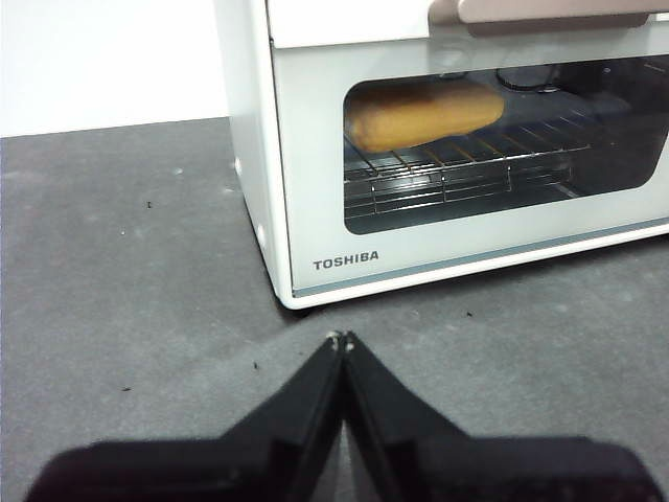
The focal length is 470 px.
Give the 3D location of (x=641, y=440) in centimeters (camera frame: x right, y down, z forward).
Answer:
(15.3, 9.7, 24.3)

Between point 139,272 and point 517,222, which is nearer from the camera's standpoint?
point 517,222

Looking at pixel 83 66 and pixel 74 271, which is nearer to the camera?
pixel 74 271

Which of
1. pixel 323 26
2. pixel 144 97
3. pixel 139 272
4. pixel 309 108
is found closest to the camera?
pixel 323 26

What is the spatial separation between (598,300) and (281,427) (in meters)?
0.319

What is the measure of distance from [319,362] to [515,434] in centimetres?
18.2

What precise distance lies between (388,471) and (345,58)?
19.9 centimetres

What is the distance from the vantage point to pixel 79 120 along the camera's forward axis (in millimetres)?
651

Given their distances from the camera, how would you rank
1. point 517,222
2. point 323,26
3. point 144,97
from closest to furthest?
1. point 323,26
2. point 517,222
3. point 144,97

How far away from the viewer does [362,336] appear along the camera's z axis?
0.309m

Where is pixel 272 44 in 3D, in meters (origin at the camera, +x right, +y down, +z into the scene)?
(-0.031, -0.092, 0.213)

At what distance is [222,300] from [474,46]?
0.229 meters

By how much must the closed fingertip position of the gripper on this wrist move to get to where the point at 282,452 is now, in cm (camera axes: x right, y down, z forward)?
(-0.9, -0.4, -6.2)

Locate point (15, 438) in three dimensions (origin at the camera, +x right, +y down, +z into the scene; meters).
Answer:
(-0.170, 0.097, 0.246)

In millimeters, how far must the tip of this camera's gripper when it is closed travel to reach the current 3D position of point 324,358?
14

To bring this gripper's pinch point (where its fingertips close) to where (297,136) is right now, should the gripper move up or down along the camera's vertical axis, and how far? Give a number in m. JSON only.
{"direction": "up", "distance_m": 0.088}

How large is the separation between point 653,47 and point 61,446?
0.387m

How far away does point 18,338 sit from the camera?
30.7 cm

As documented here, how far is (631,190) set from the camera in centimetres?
33.5

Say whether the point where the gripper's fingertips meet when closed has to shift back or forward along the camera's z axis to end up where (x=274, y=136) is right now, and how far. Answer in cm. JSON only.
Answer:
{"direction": "forward", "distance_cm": 11.5}

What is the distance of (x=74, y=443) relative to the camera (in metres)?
0.244

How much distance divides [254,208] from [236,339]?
9.7 centimetres

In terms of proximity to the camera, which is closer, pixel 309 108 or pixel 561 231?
pixel 309 108

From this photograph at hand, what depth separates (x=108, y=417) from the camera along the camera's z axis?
0.846 feet

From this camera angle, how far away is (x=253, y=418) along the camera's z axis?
8.4 cm

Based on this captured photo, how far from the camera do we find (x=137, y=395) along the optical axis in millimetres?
270

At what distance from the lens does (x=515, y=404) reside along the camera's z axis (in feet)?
0.864
